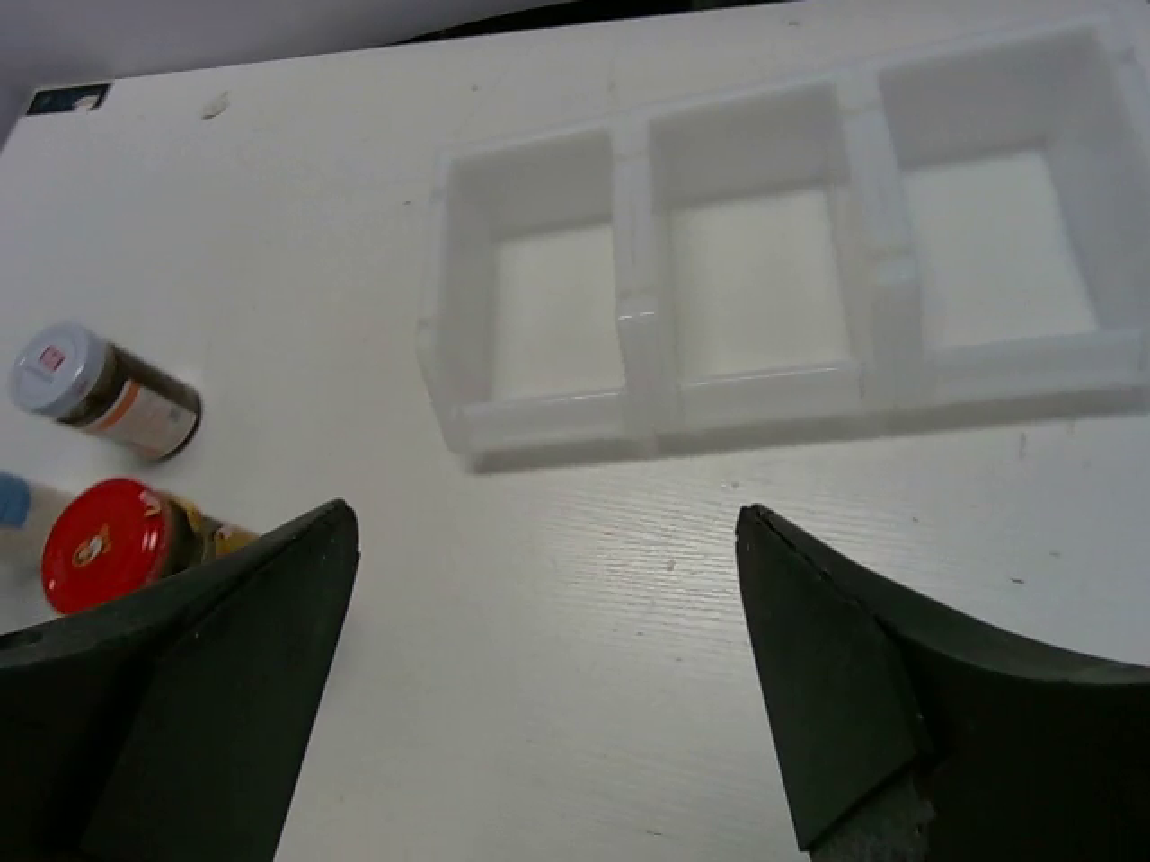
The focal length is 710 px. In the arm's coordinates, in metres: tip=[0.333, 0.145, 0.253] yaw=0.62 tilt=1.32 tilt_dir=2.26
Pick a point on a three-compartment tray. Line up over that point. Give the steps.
Three-compartment tray: pixel (638, 324)
Where the gripper would land: (694, 658)
Error right in the image ≈ -0.008 m
Error up in the image ≈ 0.153 m
Image right, in the arm's axes = (cos(yaw), sin(yaw)) = (cos(0.62), sin(0.62)) = (0.814, 0.581)
Image up, in the arm's axes = (-sin(yaw), cos(yaw)) = (-0.581, 0.814)
Move = error right × image right + error up × image up = -0.008 × (0.814, 0.581) + 0.153 × (-0.581, 0.814) = (-0.095, 0.120) m
New position = tip + move = (0.333, 0.145) + (-0.095, 0.120) = (0.238, 0.265) m
Distance to move = √((-0.095)² + 0.120²) = 0.153 m
Lined up before the move (within 0.02 m)? 0.153 ≥ 0.02, so no
